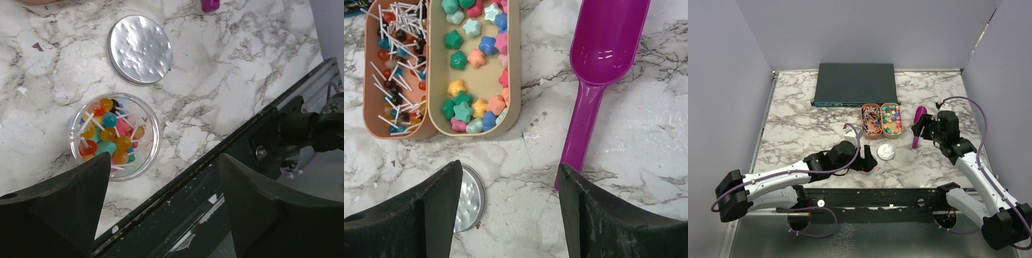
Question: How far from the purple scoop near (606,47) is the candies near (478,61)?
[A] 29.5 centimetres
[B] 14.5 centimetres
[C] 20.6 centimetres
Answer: [B] 14.5 centimetres

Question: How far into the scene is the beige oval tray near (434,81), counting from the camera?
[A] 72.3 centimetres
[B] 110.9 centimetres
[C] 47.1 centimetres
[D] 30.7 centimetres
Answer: [D] 30.7 centimetres

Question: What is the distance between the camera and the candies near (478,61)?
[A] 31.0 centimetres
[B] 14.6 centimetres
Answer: [A] 31.0 centimetres

